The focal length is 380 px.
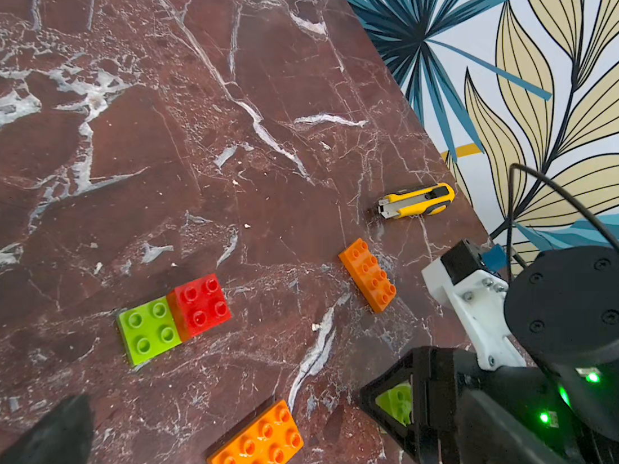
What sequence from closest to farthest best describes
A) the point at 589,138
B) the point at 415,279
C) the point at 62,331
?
the point at 62,331
the point at 415,279
the point at 589,138

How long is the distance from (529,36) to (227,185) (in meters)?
0.460

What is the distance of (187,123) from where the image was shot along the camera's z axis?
1.088 ft

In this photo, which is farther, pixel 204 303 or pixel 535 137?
pixel 535 137

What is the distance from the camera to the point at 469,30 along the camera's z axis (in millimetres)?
560

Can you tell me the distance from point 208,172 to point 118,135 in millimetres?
79

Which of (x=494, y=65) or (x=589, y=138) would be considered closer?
(x=589, y=138)

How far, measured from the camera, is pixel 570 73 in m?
0.505

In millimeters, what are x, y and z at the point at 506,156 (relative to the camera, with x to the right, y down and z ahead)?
(290, -109, 590)

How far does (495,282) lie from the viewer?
0.309 metres

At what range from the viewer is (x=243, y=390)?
0.924ft

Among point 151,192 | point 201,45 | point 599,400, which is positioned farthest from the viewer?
point 201,45

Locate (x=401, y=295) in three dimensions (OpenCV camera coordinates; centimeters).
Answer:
(9.5, 6.2, 42.1)

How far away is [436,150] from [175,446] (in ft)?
1.658

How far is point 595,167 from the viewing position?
1.726 ft

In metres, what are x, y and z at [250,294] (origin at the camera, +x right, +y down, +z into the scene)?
(-0.050, 0.047, 0.311)

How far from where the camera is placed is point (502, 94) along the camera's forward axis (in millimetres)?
565

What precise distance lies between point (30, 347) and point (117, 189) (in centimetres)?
11.2

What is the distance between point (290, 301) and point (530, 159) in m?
0.437

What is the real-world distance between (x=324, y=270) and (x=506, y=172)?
0.382 metres

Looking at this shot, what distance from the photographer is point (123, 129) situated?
290 mm

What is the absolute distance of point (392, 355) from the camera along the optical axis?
0.383 meters
